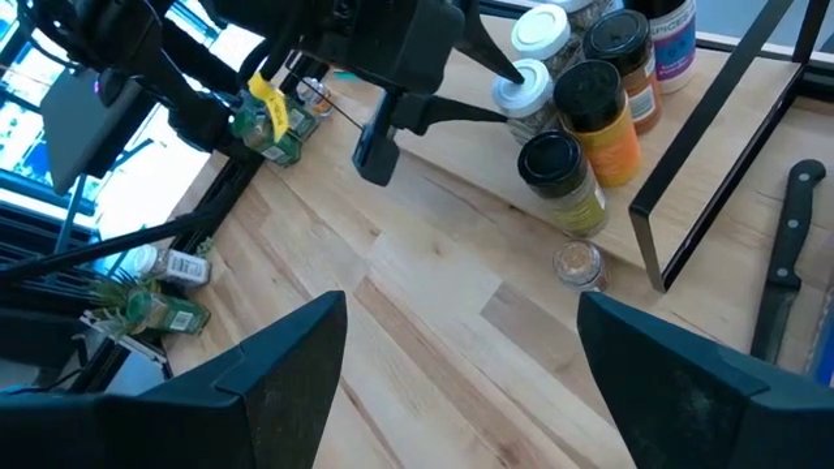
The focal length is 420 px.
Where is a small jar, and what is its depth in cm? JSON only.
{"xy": [554, 168], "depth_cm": 28.3}
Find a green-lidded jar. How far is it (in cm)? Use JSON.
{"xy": [166, 313], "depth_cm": 63.4}
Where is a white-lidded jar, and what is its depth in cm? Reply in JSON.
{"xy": [523, 99], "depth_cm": 31.5}
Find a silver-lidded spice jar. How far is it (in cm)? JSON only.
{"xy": [542, 38], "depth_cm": 32.3}
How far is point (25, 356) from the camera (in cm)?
265.3
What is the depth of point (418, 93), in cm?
23.0
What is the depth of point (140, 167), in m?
3.045
